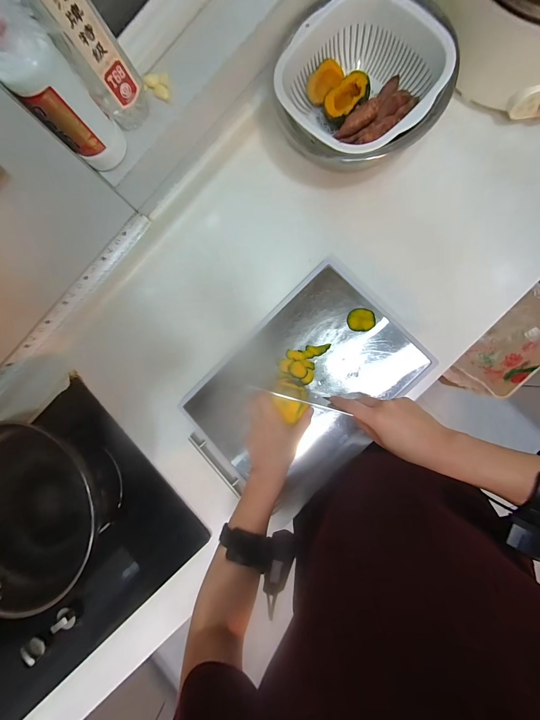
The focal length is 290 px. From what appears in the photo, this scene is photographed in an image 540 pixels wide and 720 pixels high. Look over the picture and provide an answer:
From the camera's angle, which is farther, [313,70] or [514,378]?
[514,378]

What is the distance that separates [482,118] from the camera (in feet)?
1.77

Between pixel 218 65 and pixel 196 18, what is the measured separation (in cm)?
7.4

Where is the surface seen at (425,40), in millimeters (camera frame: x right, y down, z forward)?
(249, -511, 466)

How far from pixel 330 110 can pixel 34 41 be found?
1.367 ft

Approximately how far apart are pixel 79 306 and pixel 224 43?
0.53 meters

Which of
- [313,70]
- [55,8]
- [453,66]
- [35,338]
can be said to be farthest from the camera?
[35,338]

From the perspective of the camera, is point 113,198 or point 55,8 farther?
point 113,198

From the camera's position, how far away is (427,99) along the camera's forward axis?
0.44 meters

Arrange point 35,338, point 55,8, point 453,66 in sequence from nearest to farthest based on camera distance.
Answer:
point 55,8
point 453,66
point 35,338

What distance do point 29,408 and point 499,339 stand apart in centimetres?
113.2

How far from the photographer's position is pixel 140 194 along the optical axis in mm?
528

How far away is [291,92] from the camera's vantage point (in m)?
0.53

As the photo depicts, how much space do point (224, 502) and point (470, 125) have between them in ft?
2.79

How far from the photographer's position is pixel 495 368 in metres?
0.66

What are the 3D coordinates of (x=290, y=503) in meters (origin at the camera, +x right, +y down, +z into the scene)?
(0.040, 0.278, 0.565)

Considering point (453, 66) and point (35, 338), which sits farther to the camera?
point (35, 338)

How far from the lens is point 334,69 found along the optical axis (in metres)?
0.52

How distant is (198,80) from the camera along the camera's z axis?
1.587ft

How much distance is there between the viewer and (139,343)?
623 mm

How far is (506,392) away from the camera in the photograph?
1.979 ft

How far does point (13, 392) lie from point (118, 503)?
1.077 ft

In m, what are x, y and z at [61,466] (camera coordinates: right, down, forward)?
(-0.373, 0.191, 0.521)
